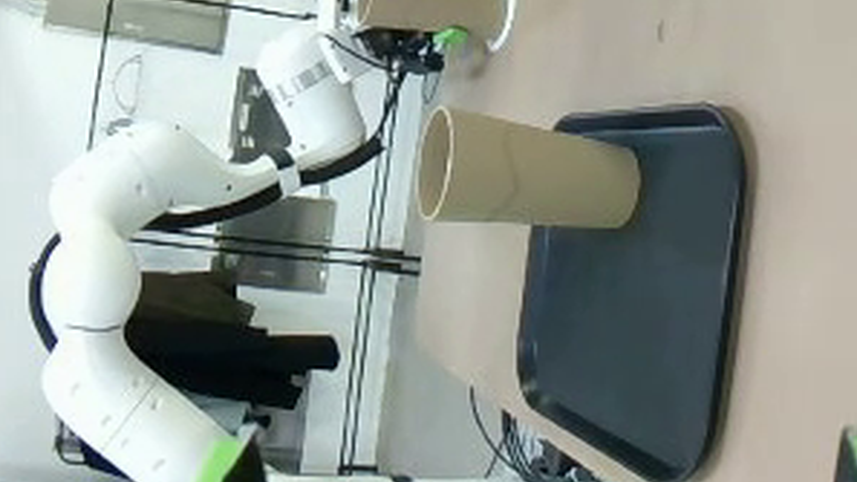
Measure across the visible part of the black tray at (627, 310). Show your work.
Physical size ≈ 26.6 cm
Edge pixels: (610, 454), (651, 110)
Size in pixels = √((651 - 610)² + (454 - 110)²) = 346 px
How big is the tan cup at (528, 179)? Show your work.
Physical size ≈ 17.0 cm
Edge pixels: (420, 160), (636, 199)
Size in pixels = √((636 - 420)² + (199 - 160)²) = 219 px
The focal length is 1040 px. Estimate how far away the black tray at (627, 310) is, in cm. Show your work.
Depth = focal length · physical size / size in pixels = 1040 · 26.6 / 346 = 80.0 cm
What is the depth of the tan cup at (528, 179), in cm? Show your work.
Depth = focal length · physical size / size in pixels = 1040 · 17.0 / 219 = 80.7 cm
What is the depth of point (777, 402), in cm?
59.8
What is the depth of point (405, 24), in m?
1.116
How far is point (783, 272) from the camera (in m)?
0.610
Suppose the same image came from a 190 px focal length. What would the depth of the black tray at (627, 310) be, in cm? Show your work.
Depth = focal length · physical size / size in pixels = 190 · 26.6 / 346 = 14.6 cm
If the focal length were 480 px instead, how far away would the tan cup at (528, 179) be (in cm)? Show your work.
Depth = focal length · physical size / size in pixels = 480 · 17.0 / 219 = 37.3 cm
